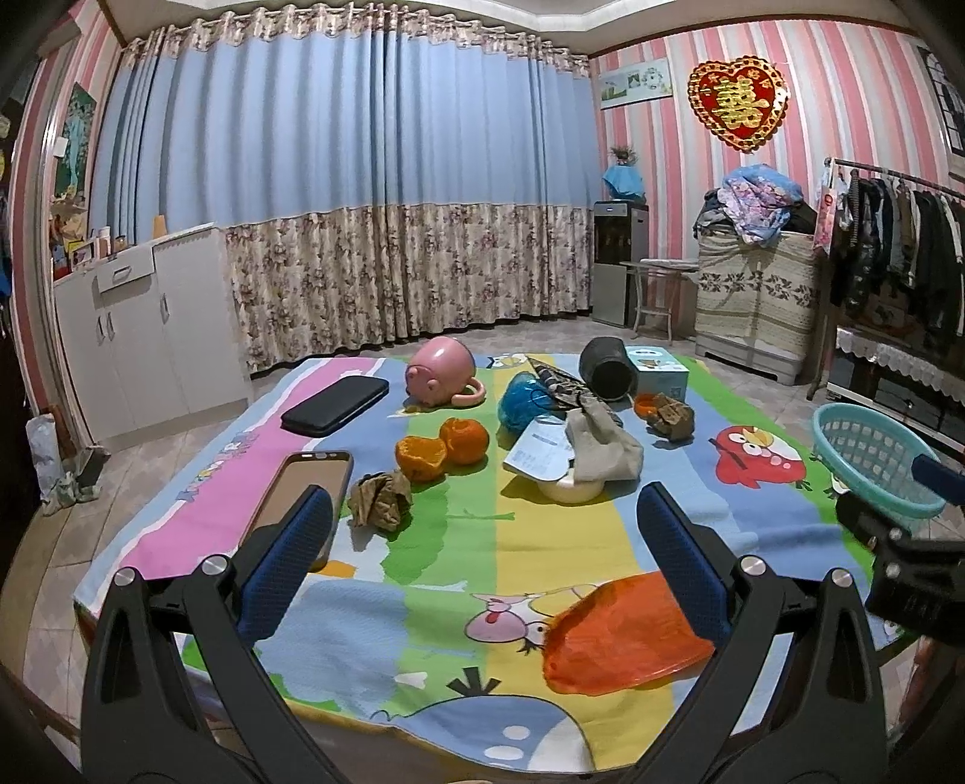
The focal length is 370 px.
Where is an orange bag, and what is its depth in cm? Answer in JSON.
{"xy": [628, 635], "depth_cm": 14.9}
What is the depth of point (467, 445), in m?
0.329
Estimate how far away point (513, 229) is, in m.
2.670
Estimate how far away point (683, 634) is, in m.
0.141
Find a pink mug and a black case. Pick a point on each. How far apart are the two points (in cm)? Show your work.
Pink mug: pixel (440, 371), depth ≈ 44.2 cm
Black case: pixel (330, 409), depth ≈ 42.7 cm
Difference across the image ≈ 14.3 cm
Depth difference = 44.2 − 42.7 = 1.5 cm
Distance = √(difference across the image² + depth difference²) = √(14.3² + 1.5²) = 14.4 cm
